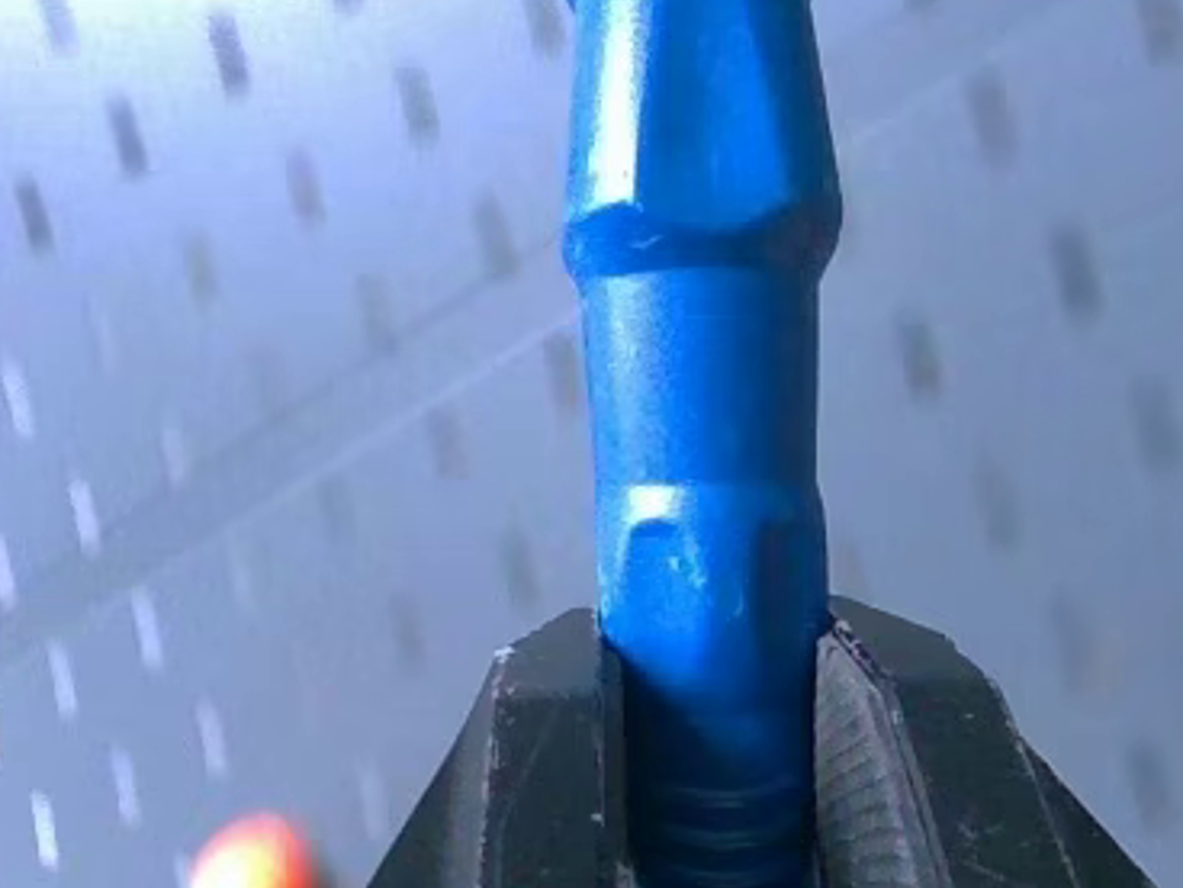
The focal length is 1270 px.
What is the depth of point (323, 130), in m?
0.22
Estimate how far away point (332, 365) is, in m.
0.23
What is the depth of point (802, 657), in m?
0.09
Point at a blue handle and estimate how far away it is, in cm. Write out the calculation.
Location: (705, 210)
Edge pixels: (591, 425), (813, 423)
Span in the image = √((813 − 591)² + (425 − 423)²) = 222 px
Real span ≈ 1.6 cm
Distance = focal length × real span / span in the image = 1270 × 1.6 / 222 = 9.2 cm
